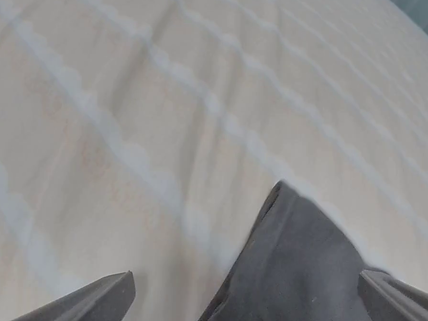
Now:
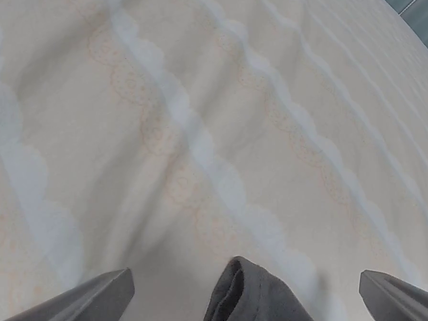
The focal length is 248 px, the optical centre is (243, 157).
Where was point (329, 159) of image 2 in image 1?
[314, 120]
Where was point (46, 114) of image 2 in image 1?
[135, 120]
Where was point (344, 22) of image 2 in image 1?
[313, 8]
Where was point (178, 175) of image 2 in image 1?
[222, 143]
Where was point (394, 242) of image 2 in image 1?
[373, 170]
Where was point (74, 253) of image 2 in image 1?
[177, 193]
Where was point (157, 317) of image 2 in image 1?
[230, 221]
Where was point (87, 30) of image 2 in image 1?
[137, 63]
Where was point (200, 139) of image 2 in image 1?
[229, 120]
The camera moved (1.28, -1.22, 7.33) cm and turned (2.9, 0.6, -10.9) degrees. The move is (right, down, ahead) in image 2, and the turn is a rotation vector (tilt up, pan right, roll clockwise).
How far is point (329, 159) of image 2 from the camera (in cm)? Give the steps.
Match in image 1: (314, 120)
Lens distortion: small
Corrected for the turn = (314, 120) rotated by (-2.9, -0.6, 10.9) degrees = (315, 146)
Shift in x = 315 - 329 = -14 px
Pixels from centre = 315 - 243 = 72 px
Depth = (focal length × move right - pixels from centre × move ahead) / shift = (248 × 1.28 - 72 × 7.33) / (-14) = (317.44 - 527.76) / (-14) = -210.32 / (-14) = 15.0 cm
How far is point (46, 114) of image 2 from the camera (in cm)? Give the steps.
Match in image 1: (135, 120)
Lens distortion: too large to triangulate
Estimated depth ≈ 8.6 cm
